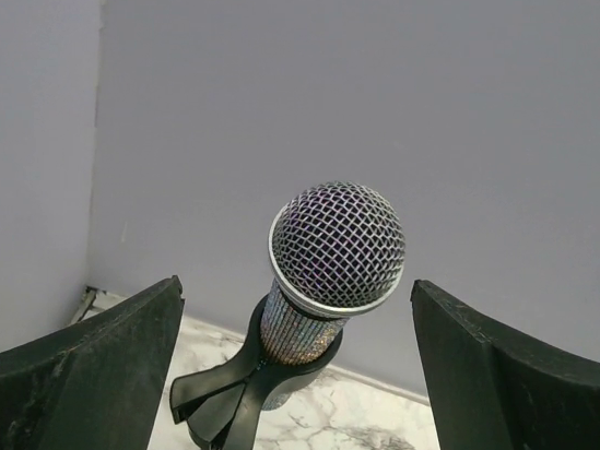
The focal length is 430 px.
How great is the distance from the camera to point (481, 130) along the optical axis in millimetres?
373

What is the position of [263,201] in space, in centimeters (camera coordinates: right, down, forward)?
(-3.8, -2.5, 45.7)

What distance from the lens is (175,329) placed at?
0.14 m

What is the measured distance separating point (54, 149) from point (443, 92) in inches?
12.93

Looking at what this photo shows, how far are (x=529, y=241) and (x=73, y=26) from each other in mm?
456

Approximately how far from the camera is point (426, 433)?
59.5cm

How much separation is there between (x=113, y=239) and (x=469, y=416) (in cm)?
50.4

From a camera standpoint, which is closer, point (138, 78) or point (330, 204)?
point (330, 204)

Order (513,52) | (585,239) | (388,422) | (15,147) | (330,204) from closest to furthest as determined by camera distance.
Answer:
1. (330,204)
2. (15,147)
3. (513,52)
4. (585,239)
5. (388,422)

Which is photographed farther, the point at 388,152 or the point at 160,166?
the point at 160,166

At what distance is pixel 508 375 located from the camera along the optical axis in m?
0.08

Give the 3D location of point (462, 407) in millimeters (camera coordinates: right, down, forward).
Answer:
(39, 43, 98)

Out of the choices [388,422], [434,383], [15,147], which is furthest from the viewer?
[388,422]

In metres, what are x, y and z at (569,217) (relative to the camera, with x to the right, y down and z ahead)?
(0.269, -0.007, 0.415)

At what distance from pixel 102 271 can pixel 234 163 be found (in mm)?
262

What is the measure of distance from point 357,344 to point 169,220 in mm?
303

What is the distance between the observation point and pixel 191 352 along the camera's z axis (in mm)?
554

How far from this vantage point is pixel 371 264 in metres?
0.15

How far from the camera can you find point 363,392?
23.87 inches

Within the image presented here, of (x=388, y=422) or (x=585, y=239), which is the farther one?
(x=388, y=422)

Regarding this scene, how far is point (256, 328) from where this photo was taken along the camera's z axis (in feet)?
0.74

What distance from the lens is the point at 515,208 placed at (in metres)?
0.42

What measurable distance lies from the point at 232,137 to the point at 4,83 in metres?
0.18
